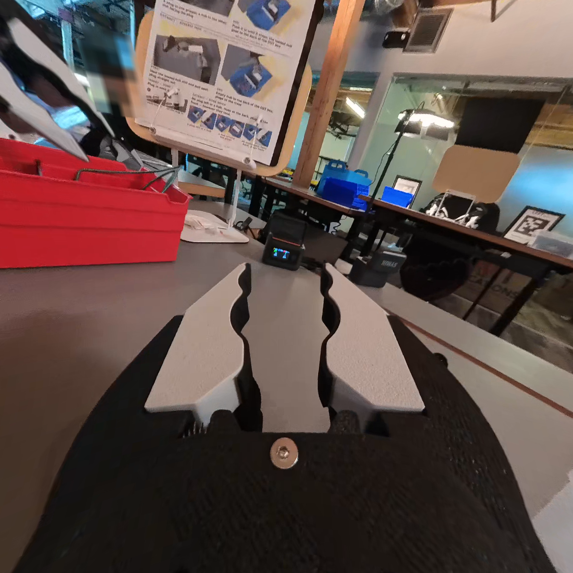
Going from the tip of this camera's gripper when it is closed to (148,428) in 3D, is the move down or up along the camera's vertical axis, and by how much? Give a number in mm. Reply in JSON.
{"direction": "down", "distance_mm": 48}

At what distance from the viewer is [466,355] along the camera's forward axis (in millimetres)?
368

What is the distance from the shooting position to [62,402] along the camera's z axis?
0.517 feet

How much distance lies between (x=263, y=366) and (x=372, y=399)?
182 mm

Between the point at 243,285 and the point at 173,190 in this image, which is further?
the point at 173,190

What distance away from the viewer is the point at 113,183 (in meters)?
0.43

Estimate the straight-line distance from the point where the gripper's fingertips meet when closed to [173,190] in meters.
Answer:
0.31

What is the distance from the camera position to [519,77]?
257.1cm

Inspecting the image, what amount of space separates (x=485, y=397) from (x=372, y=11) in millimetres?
3902

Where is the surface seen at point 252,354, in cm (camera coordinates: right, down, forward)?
(-3.5, 6.9, 24.4)

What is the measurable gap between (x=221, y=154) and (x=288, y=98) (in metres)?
0.17

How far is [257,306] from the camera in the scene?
32.7 centimetres

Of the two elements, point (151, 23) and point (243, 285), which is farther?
point (151, 23)

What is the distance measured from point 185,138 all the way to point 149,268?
0.964 ft

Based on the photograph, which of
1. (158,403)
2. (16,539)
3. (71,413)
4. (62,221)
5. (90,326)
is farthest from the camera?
(62,221)

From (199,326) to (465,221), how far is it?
6.964 ft

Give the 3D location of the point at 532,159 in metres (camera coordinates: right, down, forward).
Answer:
(2.725, -1.411, 2.666)

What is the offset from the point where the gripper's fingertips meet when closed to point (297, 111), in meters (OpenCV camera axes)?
(0.023, -0.332, 0.320)

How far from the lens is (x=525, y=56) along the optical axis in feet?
8.24

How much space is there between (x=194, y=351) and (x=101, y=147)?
921mm

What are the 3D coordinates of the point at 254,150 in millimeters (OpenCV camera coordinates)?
(-63, -271, 479)

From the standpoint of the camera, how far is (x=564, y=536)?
13.8cm

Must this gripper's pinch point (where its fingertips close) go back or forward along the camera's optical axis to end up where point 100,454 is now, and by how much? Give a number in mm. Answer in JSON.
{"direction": "back", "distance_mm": 100}

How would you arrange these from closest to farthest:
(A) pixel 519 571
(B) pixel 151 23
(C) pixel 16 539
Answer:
(A) pixel 519 571 → (C) pixel 16 539 → (B) pixel 151 23

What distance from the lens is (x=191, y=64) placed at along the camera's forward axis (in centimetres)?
46.1

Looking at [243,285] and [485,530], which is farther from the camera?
[243,285]

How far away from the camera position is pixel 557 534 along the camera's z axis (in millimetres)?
143
